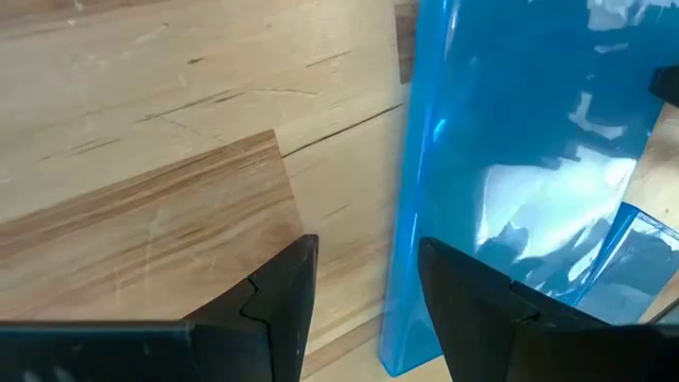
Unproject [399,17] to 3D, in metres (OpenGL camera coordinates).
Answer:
(0.017, 0.052, -0.100)

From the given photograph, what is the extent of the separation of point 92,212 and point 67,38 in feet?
0.128

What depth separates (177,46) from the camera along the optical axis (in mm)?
77

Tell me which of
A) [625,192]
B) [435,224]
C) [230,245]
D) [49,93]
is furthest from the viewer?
[625,192]

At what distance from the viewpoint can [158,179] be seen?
87mm

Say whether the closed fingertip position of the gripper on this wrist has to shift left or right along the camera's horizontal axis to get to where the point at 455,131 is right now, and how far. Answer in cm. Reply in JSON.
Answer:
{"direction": "right", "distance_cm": 3.1}

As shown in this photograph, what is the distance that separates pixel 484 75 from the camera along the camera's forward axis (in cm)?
12.0

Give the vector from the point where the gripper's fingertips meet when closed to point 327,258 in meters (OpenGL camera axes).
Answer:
(-0.016, -0.004, -0.016)

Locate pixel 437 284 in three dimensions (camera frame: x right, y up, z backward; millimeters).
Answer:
(25, -23, -89)

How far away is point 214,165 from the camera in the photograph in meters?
0.092

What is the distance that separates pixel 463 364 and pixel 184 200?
0.080 meters

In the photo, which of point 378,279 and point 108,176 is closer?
point 108,176

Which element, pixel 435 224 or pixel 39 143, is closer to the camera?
pixel 39 143

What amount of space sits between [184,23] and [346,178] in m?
0.063

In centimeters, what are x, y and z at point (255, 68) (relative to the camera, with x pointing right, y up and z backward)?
(-2.2, 3.2, -8.7)

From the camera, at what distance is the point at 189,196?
92 mm

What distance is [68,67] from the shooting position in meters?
0.070

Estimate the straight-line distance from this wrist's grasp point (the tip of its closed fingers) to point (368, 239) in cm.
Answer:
2.3

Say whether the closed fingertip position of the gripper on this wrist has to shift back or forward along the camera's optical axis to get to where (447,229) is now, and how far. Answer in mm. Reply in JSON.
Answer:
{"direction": "forward", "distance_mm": 34}

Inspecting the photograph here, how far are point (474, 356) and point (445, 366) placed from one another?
0.513ft

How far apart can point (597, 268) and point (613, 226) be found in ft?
0.104

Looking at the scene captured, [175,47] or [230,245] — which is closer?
[175,47]

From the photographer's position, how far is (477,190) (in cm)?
14.3

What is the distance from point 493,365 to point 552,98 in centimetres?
12.3

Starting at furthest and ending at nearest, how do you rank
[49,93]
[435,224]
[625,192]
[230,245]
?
[625,192]
[435,224]
[230,245]
[49,93]

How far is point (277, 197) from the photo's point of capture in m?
0.105

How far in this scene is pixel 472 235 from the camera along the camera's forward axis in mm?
152
